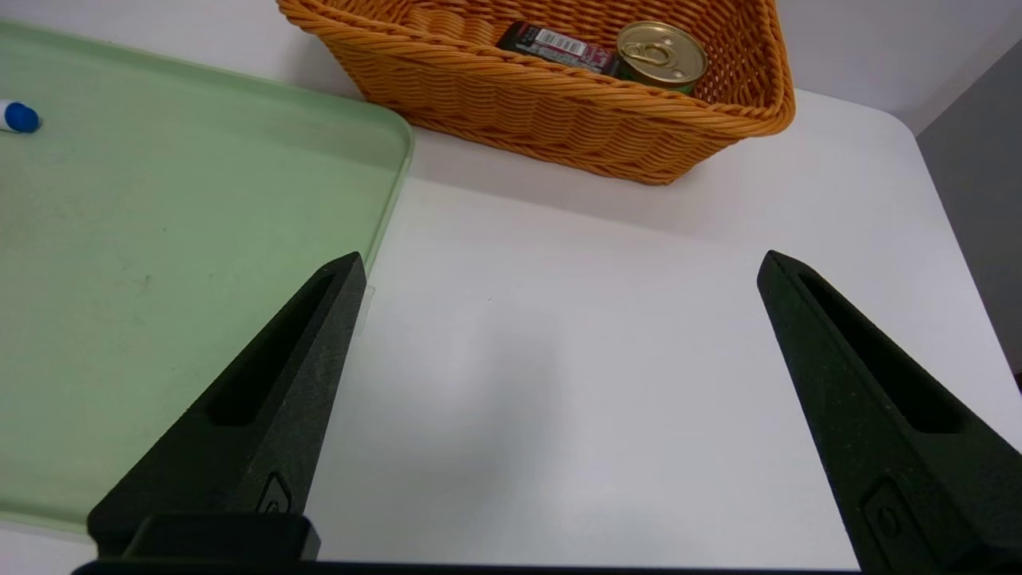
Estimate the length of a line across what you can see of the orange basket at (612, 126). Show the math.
Physical size ≈ 25.9 cm
Edges: (362, 91), (793, 91)
Apparent size = 793 - 362 = 431 px
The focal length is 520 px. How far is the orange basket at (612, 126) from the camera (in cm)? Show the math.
Distance from the camera = focal length · physical size / apparent size = 520 · 25.9 / 431 = 31.2 cm
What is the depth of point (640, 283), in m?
0.316
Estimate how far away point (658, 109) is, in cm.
27.3
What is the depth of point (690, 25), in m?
0.399
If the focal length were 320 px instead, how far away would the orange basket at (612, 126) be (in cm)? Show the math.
Distance from the camera = focal length · physical size / apparent size = 320 · 25.9 / 431 = 19.2 cm
